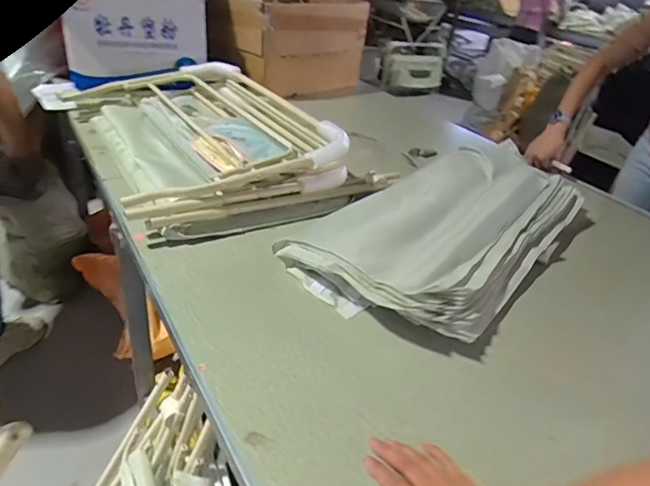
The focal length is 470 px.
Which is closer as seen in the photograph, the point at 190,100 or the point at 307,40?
the point at 190,100

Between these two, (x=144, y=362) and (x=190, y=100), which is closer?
(x=144, y=362)

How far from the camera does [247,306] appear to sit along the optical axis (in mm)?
756

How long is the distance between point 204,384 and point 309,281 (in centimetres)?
25.6

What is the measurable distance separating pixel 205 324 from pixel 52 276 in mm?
1315

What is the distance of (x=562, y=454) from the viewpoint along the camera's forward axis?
58.2 centimetres

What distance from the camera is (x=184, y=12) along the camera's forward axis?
58.36 inches

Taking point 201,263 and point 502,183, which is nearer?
point 201,263

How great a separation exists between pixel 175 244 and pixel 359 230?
0.34m

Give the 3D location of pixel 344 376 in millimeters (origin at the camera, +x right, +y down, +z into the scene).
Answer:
(27, 184, 643)

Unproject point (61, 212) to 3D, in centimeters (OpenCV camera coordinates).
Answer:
(-102.8, -11.9, 182.0)

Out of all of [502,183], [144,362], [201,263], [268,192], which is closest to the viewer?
[201,263]

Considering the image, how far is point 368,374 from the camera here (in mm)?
650

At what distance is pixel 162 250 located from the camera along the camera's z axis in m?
0.83

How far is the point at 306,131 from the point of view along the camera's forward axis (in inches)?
46.10

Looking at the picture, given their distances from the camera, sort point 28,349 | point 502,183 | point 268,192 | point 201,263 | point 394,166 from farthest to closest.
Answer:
point 28,349 > point 394,166 > point 502,183 > point 268,192 > point 201,263

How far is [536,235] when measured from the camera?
988 millimetres

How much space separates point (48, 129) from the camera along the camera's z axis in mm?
1797

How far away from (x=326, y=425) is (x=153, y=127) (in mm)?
946

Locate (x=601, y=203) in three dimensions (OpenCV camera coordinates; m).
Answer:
(0.719, -0.103, 1.215)

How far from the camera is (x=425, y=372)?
0.66 meters

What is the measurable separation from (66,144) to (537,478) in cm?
191.8

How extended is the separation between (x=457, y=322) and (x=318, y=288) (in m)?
0.23
